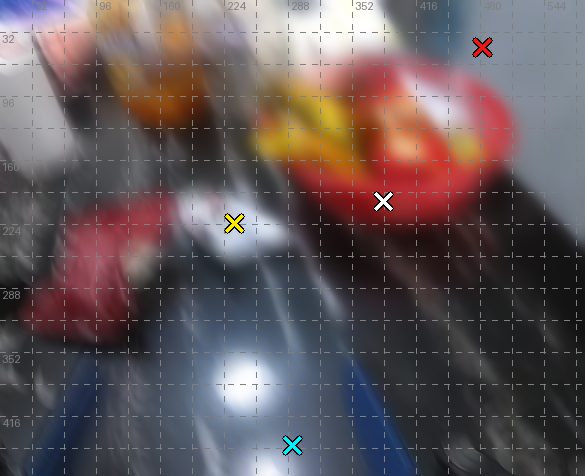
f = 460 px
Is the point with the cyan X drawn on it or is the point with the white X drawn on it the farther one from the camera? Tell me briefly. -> The farther one is the point with the white X drawn on it.
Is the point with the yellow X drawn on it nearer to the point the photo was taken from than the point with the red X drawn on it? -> yes
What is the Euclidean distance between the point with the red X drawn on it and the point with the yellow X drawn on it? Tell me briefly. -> Roughly 0.526 metres in a straight line.
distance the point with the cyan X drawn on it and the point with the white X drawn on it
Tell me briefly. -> Approximately 0.145 metres.
